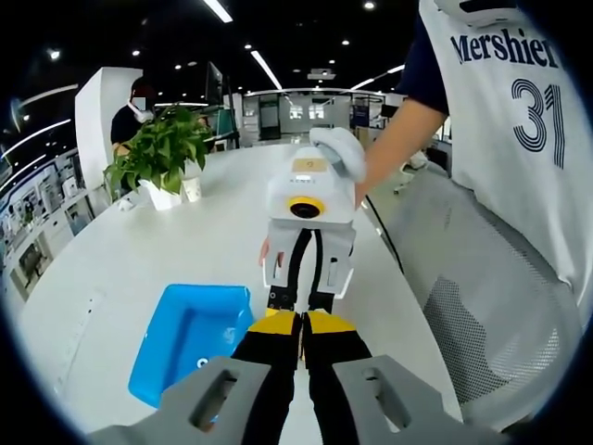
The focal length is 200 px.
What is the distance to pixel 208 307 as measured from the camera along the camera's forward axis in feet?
0.77

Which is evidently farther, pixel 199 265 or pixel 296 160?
pixel 199 265

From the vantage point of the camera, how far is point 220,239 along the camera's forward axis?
39.7 centimetres

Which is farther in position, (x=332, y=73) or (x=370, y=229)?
(x=332, y=73)

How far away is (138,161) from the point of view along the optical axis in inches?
15.89

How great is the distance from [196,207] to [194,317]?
0.42m

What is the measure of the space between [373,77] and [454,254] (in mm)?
5861

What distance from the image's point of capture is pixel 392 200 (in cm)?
229.5

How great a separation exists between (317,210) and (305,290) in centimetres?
16.8

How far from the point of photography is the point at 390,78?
385.7 cm

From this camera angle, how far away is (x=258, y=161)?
3.455 feet

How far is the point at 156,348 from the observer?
145mm

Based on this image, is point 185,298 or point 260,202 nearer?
point 185,298

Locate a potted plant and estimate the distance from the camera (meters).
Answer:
(162, 153), 0.395 meters

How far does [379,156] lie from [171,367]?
0.39 metres

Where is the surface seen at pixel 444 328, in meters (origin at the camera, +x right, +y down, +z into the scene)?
(0.206, 0.150, 0.189)

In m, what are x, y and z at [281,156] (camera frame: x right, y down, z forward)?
(-0.109, -0.405, 1.134)

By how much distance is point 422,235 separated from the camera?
0.29 m
